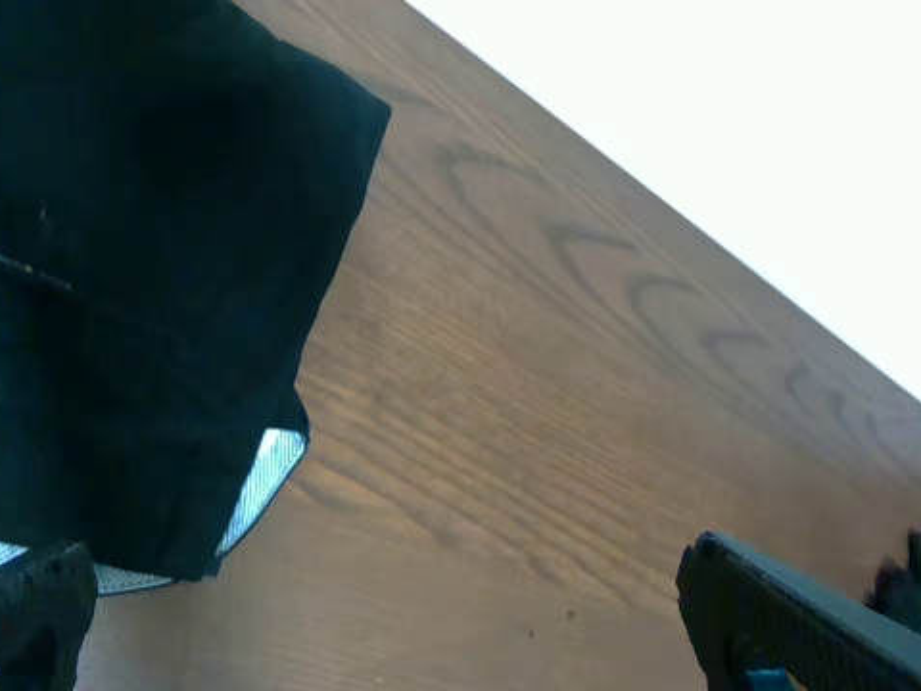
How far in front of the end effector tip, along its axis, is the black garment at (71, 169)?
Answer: 0.174 m
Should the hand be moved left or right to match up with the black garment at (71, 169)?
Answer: Left
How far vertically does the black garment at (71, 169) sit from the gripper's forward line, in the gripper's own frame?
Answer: 0.028 m up
